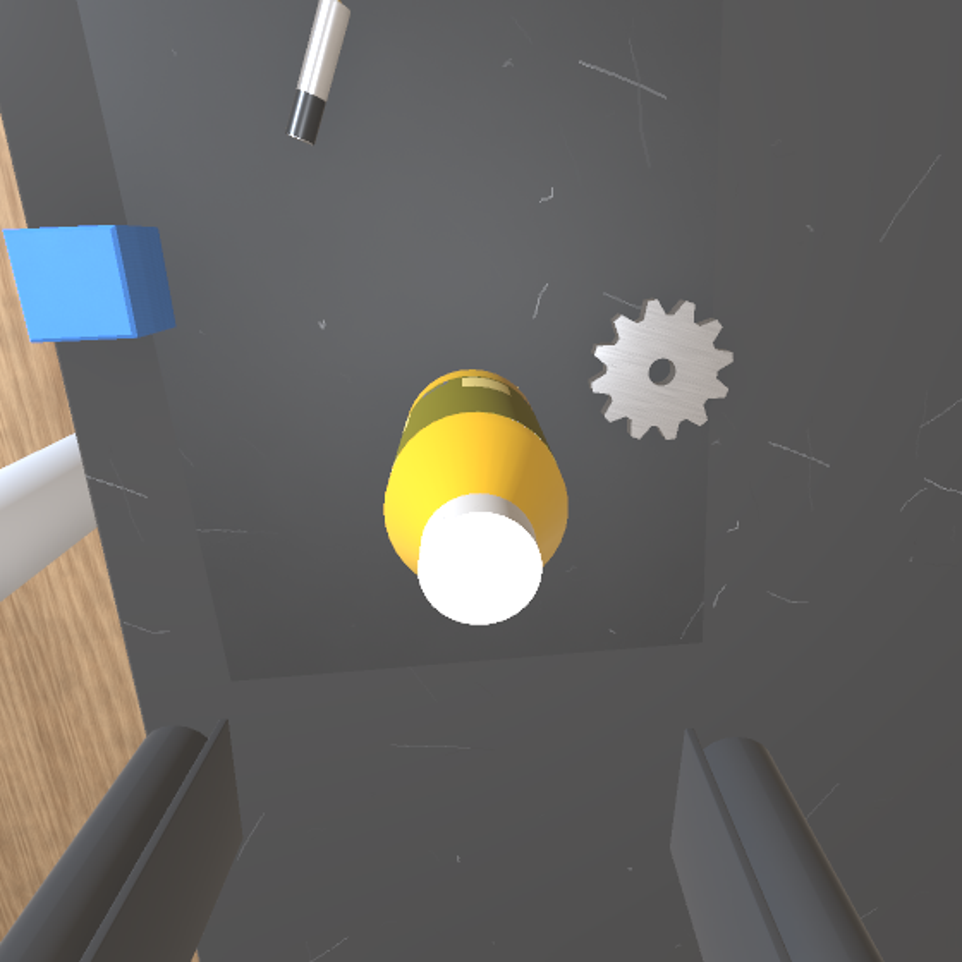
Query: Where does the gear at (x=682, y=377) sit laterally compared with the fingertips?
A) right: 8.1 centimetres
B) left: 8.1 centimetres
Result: A)
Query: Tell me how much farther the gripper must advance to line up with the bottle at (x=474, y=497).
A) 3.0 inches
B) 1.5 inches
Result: A)
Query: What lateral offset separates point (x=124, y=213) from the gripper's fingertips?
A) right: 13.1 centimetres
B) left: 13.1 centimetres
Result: B)
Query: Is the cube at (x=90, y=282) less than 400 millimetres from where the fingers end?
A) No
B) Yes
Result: B)
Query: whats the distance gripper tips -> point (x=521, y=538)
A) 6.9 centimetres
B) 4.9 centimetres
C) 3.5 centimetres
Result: A)
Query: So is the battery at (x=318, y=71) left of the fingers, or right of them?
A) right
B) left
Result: B)
